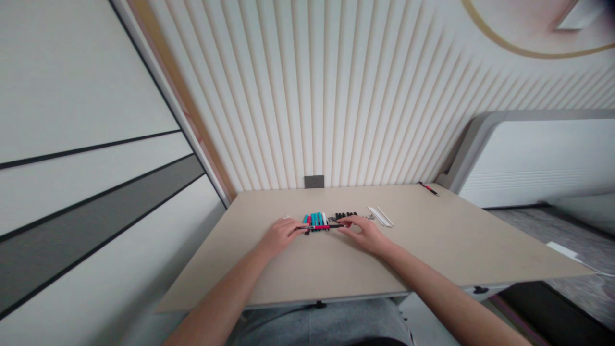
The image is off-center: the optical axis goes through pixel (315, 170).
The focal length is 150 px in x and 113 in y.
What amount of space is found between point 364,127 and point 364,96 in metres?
0.126

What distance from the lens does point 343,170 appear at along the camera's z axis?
0.665 m

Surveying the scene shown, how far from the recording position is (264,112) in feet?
1.604

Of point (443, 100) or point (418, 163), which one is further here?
point (418, 163)

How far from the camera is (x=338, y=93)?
0.472 m

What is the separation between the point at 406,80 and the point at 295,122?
1.260 ft

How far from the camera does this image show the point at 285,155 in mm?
593

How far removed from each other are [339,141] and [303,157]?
162mm

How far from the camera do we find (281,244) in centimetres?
35.9

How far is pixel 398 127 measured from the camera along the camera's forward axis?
564mm

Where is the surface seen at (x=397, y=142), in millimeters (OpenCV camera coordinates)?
(328, -149, 606)

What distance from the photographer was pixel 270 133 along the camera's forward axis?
53.1 centimetres

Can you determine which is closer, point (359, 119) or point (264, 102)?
point (264, 102)

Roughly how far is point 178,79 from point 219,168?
372 millimetres

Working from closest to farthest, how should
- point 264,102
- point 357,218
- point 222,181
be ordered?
point 357,218 → point 264,102 → point 222,181

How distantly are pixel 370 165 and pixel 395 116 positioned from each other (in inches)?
10.39

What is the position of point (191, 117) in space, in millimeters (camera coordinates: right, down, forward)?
(-389, -219, 477)

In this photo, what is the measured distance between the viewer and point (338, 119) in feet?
1.720

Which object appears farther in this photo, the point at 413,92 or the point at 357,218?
the point at 413,92

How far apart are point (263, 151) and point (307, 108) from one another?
25.5 centimetres

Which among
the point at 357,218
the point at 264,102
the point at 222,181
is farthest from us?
the point at 222,181

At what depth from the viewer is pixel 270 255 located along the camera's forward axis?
0.344 meters

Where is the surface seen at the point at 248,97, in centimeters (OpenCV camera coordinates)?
(-20.1, -28.9, 45.6)
